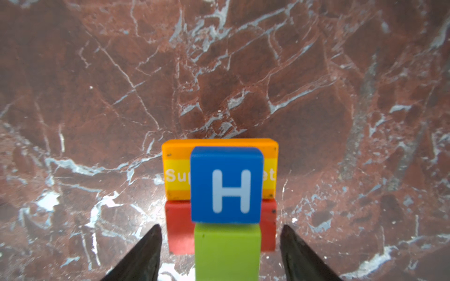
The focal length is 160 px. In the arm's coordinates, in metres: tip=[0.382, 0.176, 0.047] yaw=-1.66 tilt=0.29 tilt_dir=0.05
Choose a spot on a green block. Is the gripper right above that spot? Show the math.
Green block: at (227, 244)
Spot straight below the gripper: (217, 232)
Gap right in the picture ≈ 0.005 m
Gap up in the picture ≈ 0.013 m (as if seen from straight overhead; perspective puts the point's pixel below the landing spot)
Picture right, in the arm's axes = (cos(yaw), sin(yaw)) = (cos(-1.66), sin(-1.66)) = (-0.089, -0.996)
Picture up, in the arm's axes = (-sin(yaw), cos(yaw)) = (0.996, -0.089)
Move = gap right × picture right + gap up × picture up = 0.005 × (-0.089, -0.996) + 0.013 × (0.996, -0.089) = (0.013, -0.006) m
Goal = tip + move = (0.382, 0.176) + (0.013, -0.006) = (0.395, 0.170) m
Distance to move = √(0.013² + (-0.006)²) = 0.014 m
Lined up (within 0.02 m)? 0.014 < 0.02, so yes
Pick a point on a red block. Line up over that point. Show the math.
Red block: at (180, 224)
Spot straight below the gripper: (217, 232)
Gap right in the picture ≈ -0.020 m
Gap up in the picture ≈ 0.009 m
Picture right, in the arm's axes = (cos(yaw), sin(yaw)) = (cos(-1.66), sin(-1.66)) = (-0.089, -0.996)
Picture up, in the arm's axes = (-sin(yaw), cos(yaw)) = (0.996, -0.089)
Move = gap right × picture right + gap up × picture up = -0.020 × (-0.089, -0.996) + 0.009 × (0.996, -0.089) = (0.011, 0.019) m
Goal = tip + move = (0.382, 0.176) + (0.011, 0.019) = (0.393, 0.195) m
Distance to move = √(0.011² + 0.019²) = 0.022 m
Lined up already (within 0.02 m)? 0.022 ≥ 0.02, so no
